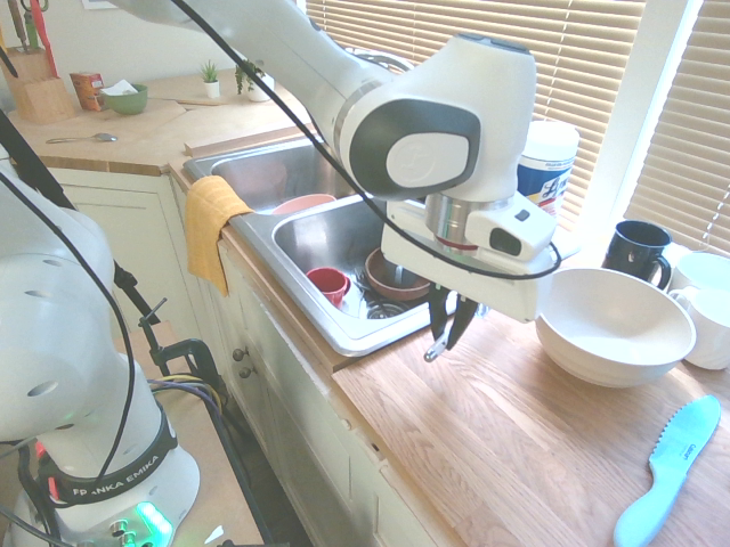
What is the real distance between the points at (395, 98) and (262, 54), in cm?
13.1
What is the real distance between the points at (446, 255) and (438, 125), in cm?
17.7
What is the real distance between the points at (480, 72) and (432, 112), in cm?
5.2
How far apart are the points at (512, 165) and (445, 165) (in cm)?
8.1
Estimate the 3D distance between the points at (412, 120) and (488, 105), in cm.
7.1
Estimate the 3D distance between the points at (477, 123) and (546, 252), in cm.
15.4
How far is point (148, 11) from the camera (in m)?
0.278
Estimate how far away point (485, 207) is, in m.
0.419
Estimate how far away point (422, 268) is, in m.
0.522
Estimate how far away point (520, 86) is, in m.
0.365
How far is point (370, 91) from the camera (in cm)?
36.6
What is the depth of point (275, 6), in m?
0.371
